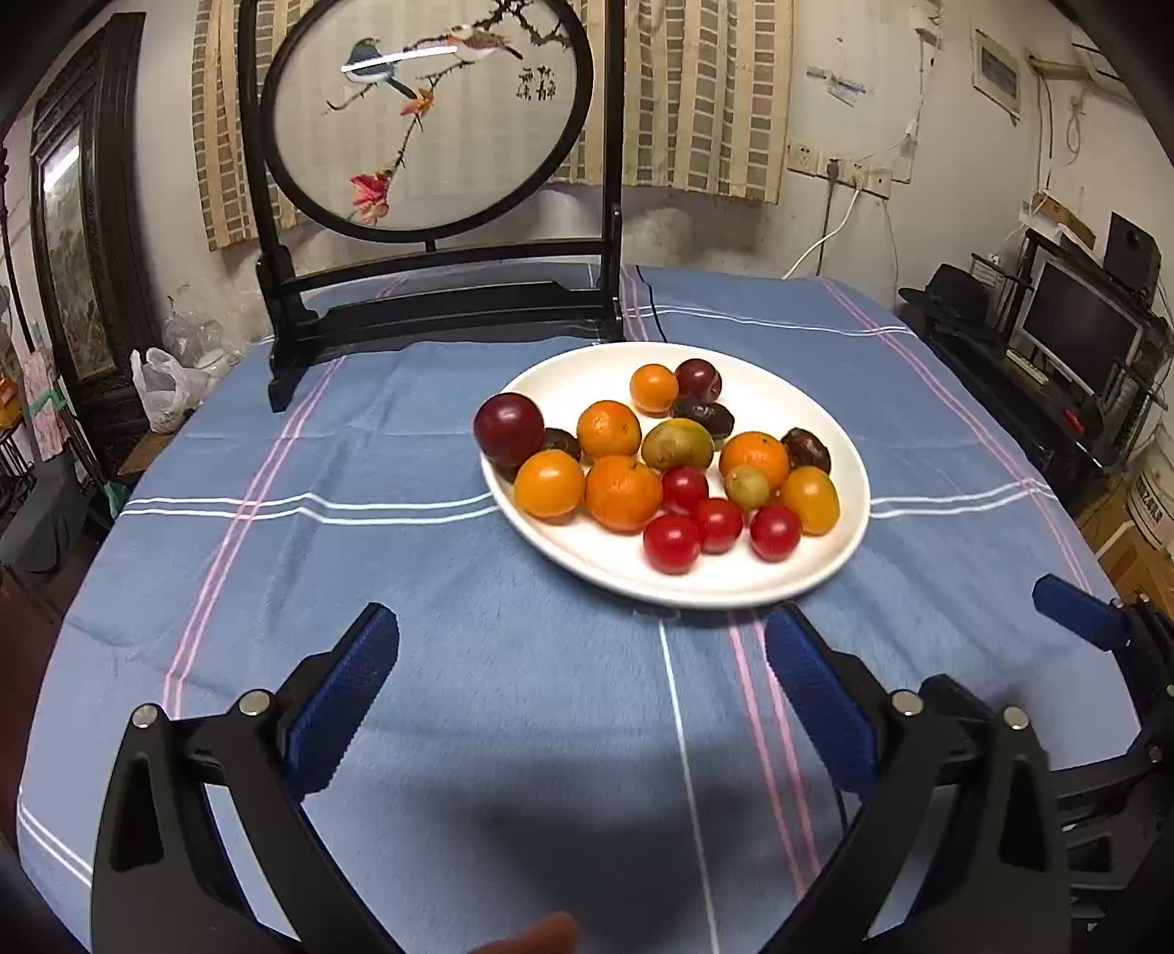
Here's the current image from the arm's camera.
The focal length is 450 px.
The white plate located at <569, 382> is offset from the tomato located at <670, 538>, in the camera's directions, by 5.3 cm to the left, 10.5 cm up and 12.5 cm forward.
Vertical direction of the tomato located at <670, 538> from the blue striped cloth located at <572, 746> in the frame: up
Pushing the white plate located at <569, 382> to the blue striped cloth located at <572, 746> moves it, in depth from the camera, closer
